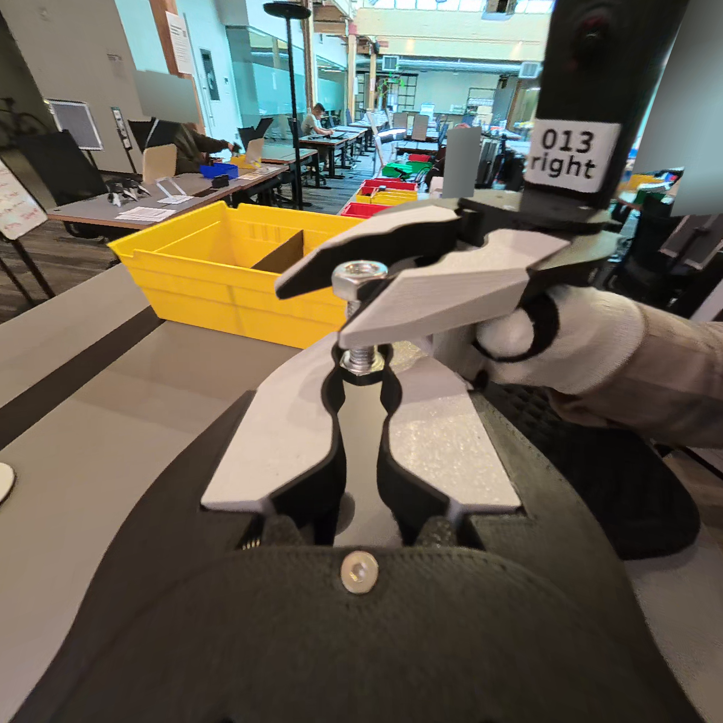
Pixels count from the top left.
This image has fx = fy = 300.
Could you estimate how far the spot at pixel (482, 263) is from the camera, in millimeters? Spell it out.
ninety-nine millimetres
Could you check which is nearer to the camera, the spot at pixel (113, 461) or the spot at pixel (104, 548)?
the spot at pixel (104, 548)
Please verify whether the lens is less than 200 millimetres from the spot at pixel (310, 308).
no
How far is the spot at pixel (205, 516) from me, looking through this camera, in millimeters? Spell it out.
sixty-one millimetres
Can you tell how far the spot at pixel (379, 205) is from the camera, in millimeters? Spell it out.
one thousand nine hundred eighty-one millimetres
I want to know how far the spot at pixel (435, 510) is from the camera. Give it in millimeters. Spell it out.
sixty-four millimetres
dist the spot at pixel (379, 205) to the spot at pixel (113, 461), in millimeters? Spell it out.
two thousand seventy-six millimetres
